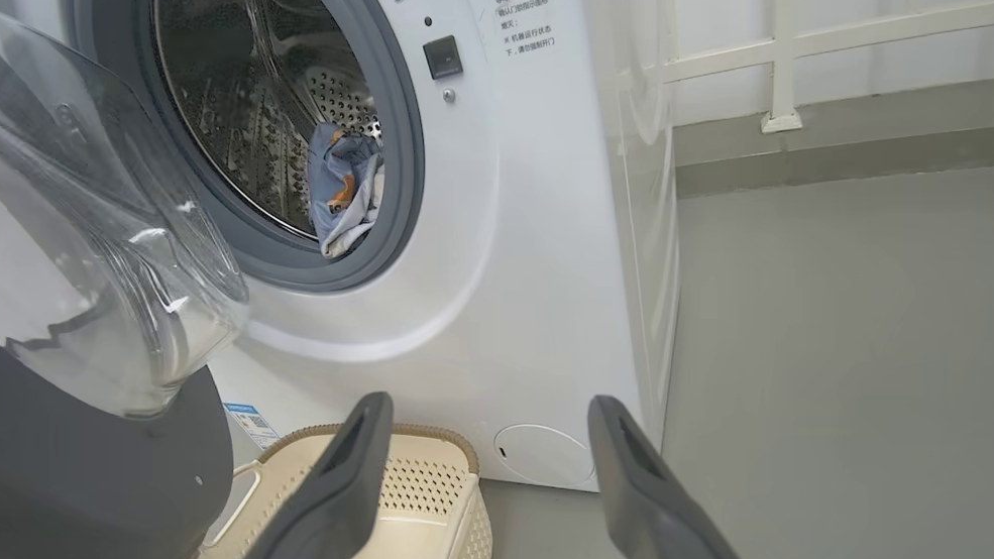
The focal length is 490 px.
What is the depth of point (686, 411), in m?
0.57
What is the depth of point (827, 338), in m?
0.59
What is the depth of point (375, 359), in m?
0.49
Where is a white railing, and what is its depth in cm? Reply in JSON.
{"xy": [988, 8], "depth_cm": 70.2}
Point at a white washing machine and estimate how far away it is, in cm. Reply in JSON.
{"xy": [490, 311], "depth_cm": 39.6}
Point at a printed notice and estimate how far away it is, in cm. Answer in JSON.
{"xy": [522, 1], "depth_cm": 25.5}
